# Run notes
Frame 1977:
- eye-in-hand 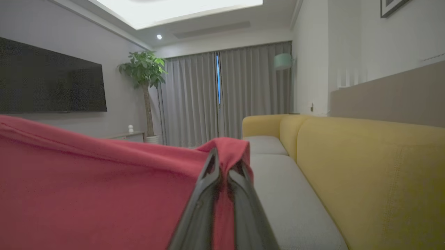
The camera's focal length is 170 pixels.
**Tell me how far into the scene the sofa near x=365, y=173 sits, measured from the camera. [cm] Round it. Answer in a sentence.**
The distance from the camera to the sofa near x=365, y=173 is 48 cm.

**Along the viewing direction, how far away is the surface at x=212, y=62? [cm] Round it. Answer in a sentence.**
The camera depth at the surface at x=212, y=62 is 364 cm.

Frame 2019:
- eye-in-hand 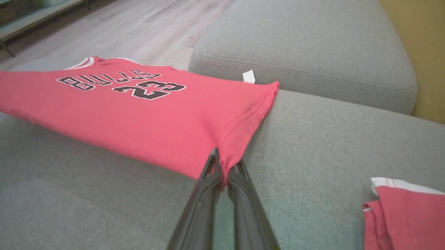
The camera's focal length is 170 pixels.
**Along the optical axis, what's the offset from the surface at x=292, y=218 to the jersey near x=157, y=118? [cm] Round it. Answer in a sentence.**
The jersey near x=157, y=118 sits deeper in the scene than the surface at x=292, y=218, by 3 cm.

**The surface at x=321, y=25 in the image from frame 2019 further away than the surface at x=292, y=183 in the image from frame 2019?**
Yes

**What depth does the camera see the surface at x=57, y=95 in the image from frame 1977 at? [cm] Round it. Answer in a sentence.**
The camera depth at the surface at x=57, y=95 in the image from frame 1977 is 190 cm.

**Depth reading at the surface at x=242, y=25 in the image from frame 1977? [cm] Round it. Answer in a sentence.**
The surface at x=242, y=25 in the image from frame 1977 has a depth from the camera of 313 cm.

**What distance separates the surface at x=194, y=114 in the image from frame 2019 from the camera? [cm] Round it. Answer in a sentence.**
The distance from the camera to the surface at x=194, y=114 in the image from frame 2019 comes out to 19 cm.

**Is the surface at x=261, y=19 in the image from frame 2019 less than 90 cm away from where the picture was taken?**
Yes

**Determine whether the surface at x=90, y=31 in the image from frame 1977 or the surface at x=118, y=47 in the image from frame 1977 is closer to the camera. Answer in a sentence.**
In the depth comparison of the surface at x=90, y=31 in the image from frame 1977 and the surface at x=118, y=47 in the image from frame 1977, the closer one is the surface at x=90, y=31 in the image from frame 1977.

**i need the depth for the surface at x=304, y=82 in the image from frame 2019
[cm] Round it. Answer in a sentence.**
The distance from the camera to the surface at x=304, y=82 in the image from frame 2019 comes out to 37 cm.

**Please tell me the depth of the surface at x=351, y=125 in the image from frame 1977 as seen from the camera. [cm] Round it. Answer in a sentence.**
The surface at x=351, y=125 in the image from frame 1977 has a depth from the camera of 70 cm.

